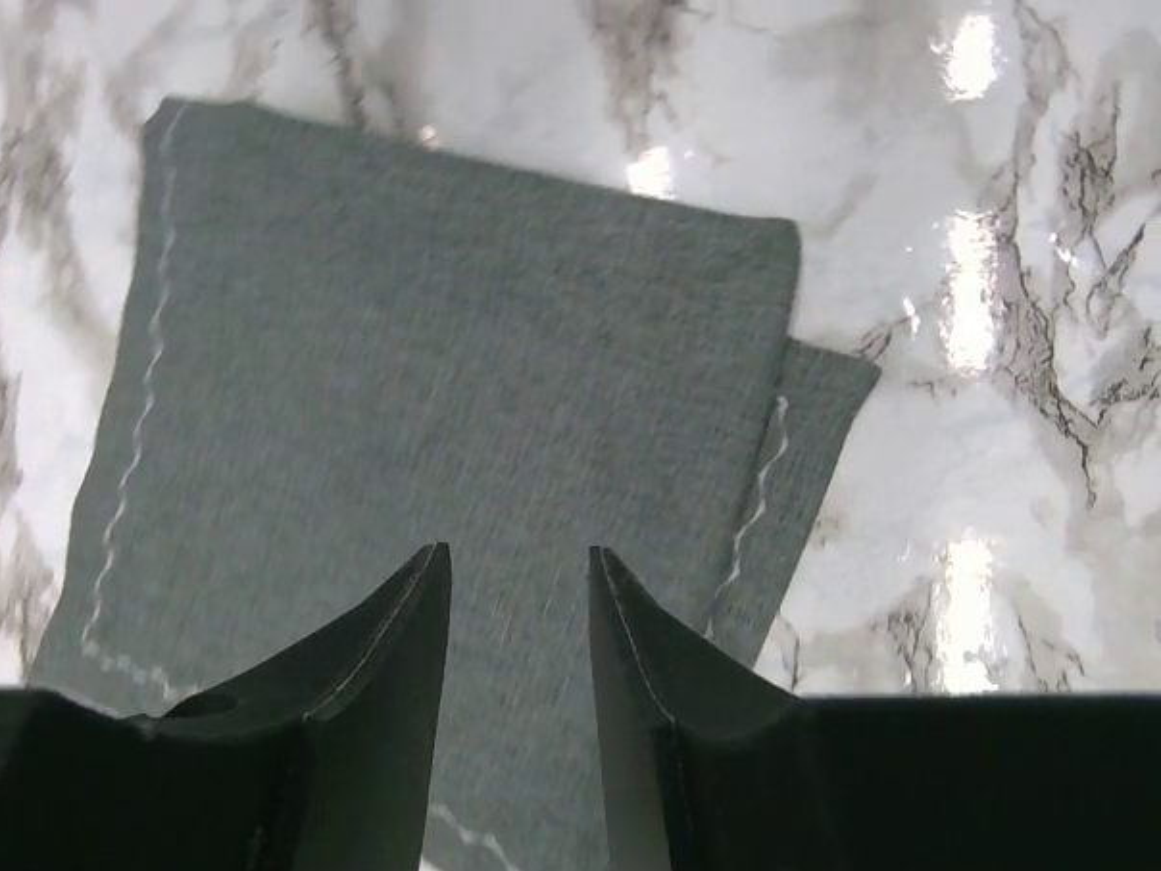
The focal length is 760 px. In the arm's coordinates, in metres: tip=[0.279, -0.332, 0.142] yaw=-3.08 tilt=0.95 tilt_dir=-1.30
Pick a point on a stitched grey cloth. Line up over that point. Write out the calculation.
Stitched grey cloth: at (395, 347)
Spot straight below the gripper: (625, 539)
Gap right in the picture: about -0.086 m
Gap up in the picture: about 0.071 m
Picture right, in the arm's axes = (cos(yaw), sin(yaw)) = (cos(-3.08), sin(-3.08)) = (-0.998, -0.062)
Picture up, in the arm's axes = (-sin(yaw), cos(yaw)) = (0.062, -0.998)
Move = gap right * picture right + gap up * picture up = -0.086 * (-0.998, -0.062) + 0.071 * (0.062, -0.998) = (0.090, -0.066) m
Goal = tip + move = (0.279, -0.332) + (0.090, -0.066) = (0.369, -0.398) m
Length of the move = sqrt(0.090^2 + (-0.066)^2) = 0.112 m
Lined up before the move (within 0.02 m)? 0.112 >= 0.02, so no
